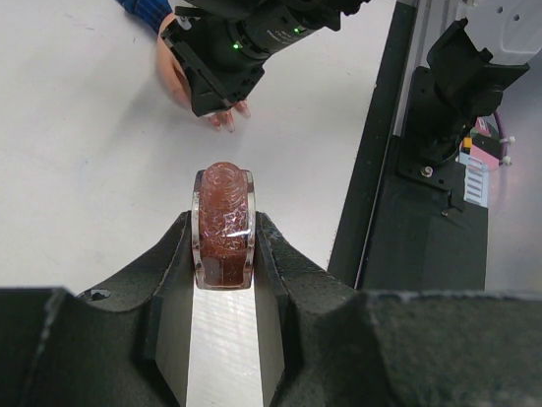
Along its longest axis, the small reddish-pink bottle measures 2 inches.
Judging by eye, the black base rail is 18 inches from the camera.
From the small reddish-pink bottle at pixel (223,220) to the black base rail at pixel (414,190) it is 16 inches.
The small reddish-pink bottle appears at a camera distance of 5 inches.
